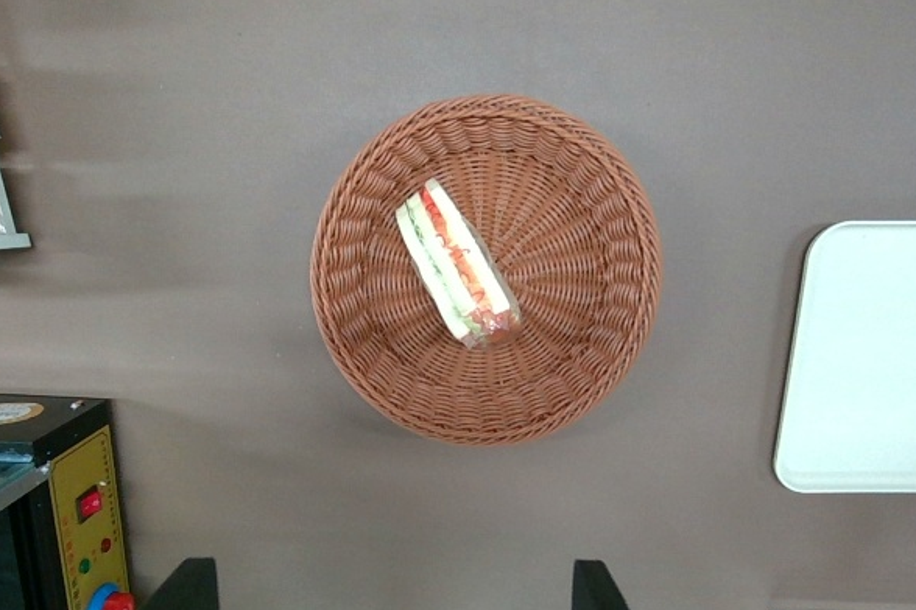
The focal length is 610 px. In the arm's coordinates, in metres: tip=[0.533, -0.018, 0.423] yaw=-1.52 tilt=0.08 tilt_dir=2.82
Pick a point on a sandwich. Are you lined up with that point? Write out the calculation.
Sandwich: at (457, 263)
Where the gripper would land: (442, 324)
Offset right in the image ≈ 0.014 m
Offset up in the image ≈ 0.061 m
Image right, in the arm's axes = (cos(yaw), sin(yaw)) = (cos(-1.52), sin(-1.52)) = (0.051, -0.999)
Image up, in the arm's axes = (-sin(yaw), cos(yaw)) = (0.999, 0.051)
Move = offset right × image right + offset up × image up = 0.014 × (0.051, -0.999) + 0.061 × (0.999, 0.051) = (0.062, -0.011) m
New position = tip + move = (0.533, -0.018) + (0.062, -0.011) = (0.595, -0.029) m
Length of the move = √(0.062² + (-0.011)²) = 0.063 m
Lined up (within 0.02 m)? 0.063 ≥ 0.02, so no
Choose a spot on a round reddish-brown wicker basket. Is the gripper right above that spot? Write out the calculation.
Round reddish-brown wicker basket: at (566, 369)
Where the gripper would land: (442, 324)
Offset right in the image ≈ 0.114 m
Offset up in the image ≈ -0.041 m
Image right, in the arm's axes = (cos(yaw), sin(yaw)) = (cos(-1.52), sin(-1.52)) = (0.051, -0.999)
Image up, in the arm's axes = (-sin(yaw), cos(yaw)) = (0.999, 0.051)
Move = offset right × image right + offset up × image up = 0.114 × (0.051, -0.999) + (-0.041) × (0.999, 0.051) = (-0.035, -0.116) m
New position = tip + move = (0.533, -0.018) + (-0.035, -0.116) = (0.498, -0.134) m
Length of the move = √((-0.035)² + (-0.116)²) = 0.121 m
Lined up (within 0.02 m)? 0.121 ≥ 0.02, so no
